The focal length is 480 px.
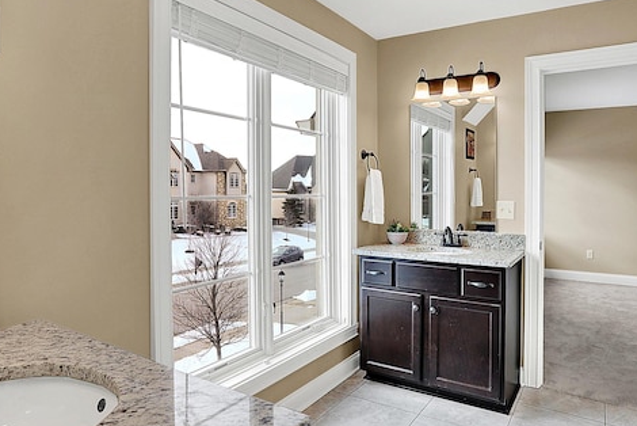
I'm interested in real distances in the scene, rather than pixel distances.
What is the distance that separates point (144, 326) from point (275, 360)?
37.4 inches

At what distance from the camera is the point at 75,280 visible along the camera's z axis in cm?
171

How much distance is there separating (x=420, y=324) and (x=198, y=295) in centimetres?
144

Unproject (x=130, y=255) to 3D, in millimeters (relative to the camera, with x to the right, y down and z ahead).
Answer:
(-725, 163, 1891)

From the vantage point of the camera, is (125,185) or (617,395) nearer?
(125,185)

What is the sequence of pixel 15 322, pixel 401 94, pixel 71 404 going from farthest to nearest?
1. pixel 401 94
2. pixel 15 322
3. pixel 71 404

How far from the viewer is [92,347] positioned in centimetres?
124

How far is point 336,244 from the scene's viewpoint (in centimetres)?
339

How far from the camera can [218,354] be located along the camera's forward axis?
2.47 meters

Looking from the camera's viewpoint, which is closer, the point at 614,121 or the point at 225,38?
the point at 225,38

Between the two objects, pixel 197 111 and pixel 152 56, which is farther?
pixel 197 111

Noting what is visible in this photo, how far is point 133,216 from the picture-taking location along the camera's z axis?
1.90m

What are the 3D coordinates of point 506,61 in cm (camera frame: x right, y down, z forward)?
(129, -104, 324)

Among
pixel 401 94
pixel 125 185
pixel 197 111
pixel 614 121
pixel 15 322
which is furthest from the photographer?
pixel 614 121

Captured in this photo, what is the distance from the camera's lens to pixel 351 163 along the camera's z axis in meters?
3.38

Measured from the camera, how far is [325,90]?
3152 mm

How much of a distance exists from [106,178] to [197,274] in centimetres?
72

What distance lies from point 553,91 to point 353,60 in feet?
10.9

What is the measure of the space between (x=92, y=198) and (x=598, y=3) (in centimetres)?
309

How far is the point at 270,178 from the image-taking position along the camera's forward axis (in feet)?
8.81

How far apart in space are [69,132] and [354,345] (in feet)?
7.98

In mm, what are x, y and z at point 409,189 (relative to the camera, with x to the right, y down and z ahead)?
(702, -185, 3674)

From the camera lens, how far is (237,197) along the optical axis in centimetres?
254
